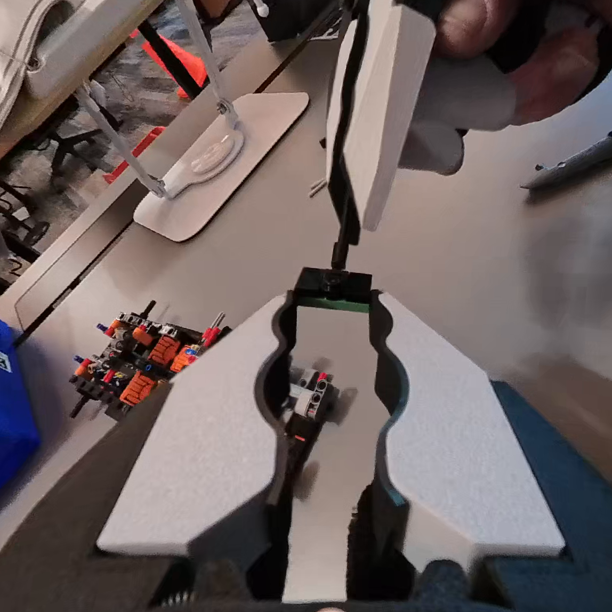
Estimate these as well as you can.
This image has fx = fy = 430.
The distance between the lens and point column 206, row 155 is 21.0 in.
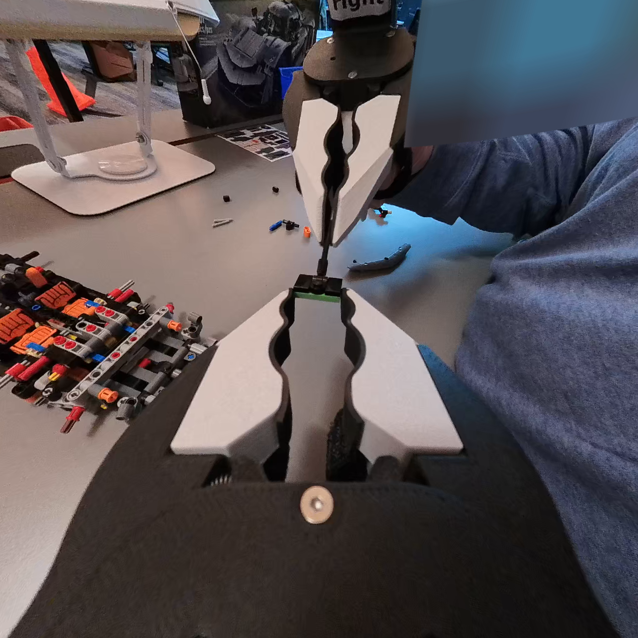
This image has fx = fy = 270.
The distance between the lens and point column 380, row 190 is 8.1 in.
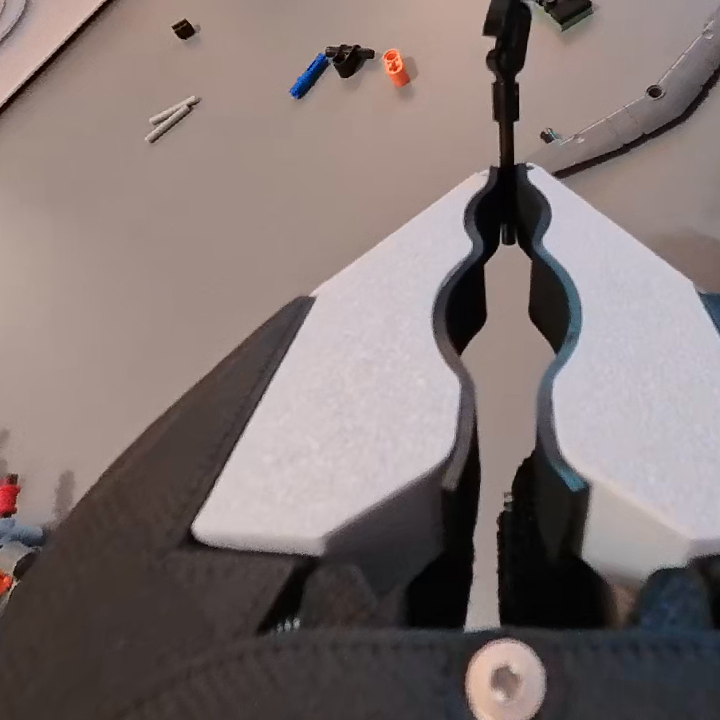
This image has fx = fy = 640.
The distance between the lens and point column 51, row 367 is 11.2 in.
